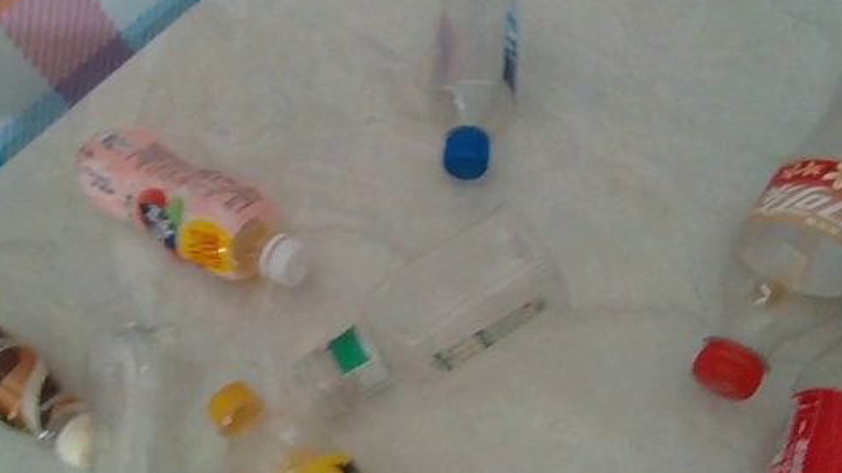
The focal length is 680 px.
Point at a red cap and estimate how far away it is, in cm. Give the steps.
Position in the image: (729, 370)
Opposite edges: (717, 393), (741, 344)
Span in the image = sqrt((741 - 717)^2 + (393 - 344)^2) = 55 px
Physical span ≈ 2.7 cm
Depth = focal length * physical span / span in the image = 680 * 2.7 / 55 = 33.4 cm
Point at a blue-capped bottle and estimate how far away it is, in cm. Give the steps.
Position in the image: (476, 35)
Opposite edges: (435, 70), (516, 70)
Span in the image = 516 - 435 = 81 px
Physical span ≈ 5.6 cm
Depth = focal length * physical span / span in the image = 680 * 5.6 / 81 = 47.0 cm
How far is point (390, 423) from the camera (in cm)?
40.7
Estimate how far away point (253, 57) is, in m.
0.593
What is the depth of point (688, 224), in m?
0.412
